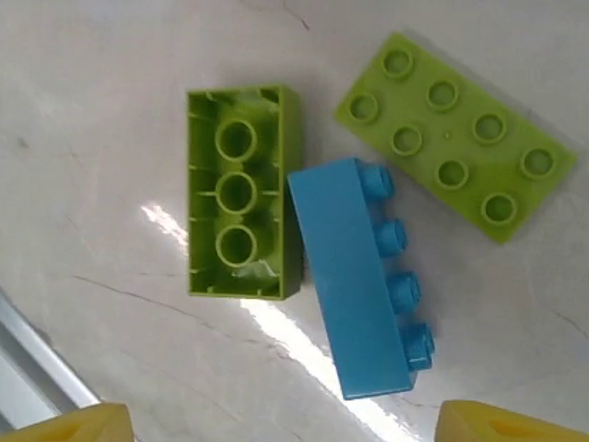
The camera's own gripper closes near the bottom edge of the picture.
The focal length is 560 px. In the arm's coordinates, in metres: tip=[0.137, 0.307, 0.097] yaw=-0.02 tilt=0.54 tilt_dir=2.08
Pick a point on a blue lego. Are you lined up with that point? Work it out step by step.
Blue lego: pixel (368, 296)
Where the gripper would land: (347, 351)
Offset right in the image ≈ 0.007 m
Offset up in the image ≈ 0.015 m
Image right, in the arm's axes = (cos(yaw), sin(yaw)) = (cos(-0.02), sin(-0.02)) = (1.000, -0.020)
Image up, in the arm's axes = (-sin(yaw), cos(yaw)) = (0.020, 1.000)
Move = offset right × image right + offset up × image up = 0.007 × (1.000, -0.020) + 0.015 × (0.020, 1.000) = (0.007, 0.015) m
Goal = tip + move = (0.137, 0.307) + (0.007, 0.015) = (0.144, 0.322) m
Distance to move = √(0.007² + 0.015²) = 0.017 m
Lined up (within 0.02 m)? 0.017 < 0.02, so yes
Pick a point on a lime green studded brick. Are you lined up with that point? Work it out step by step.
Lime green studded brick: pixel (415, 109)
Where the gripper would land: (347, 351)
Offset right in the image ≈ 0.018 m
Offset up in the image ≈ 0.067 m
Image right, in the arm's axes = (cos(yaw), sin(yaw)) = (cos(-0.02), sin(-0.02)) = (1.000, -0.020)
Image up, in the arm's axes = (-sin(yaw), cos(yaw)) = (0.020, 1.000)
Move = offset right × image right + offset up × image up = 0.018 × (1.000, -0.020) + 0.067 × (0.020, 1.000) = (0.019, 0.067) m
Goal = tip + move = (0.137, 0.307) + (0.019, 0.067) = (0.156, 0.374) m
Distance to move = √(0.019² + 0.067²) = 0.070 m
Lined up (within 0.02 m)? 0.070 ≥ 0.02, so no
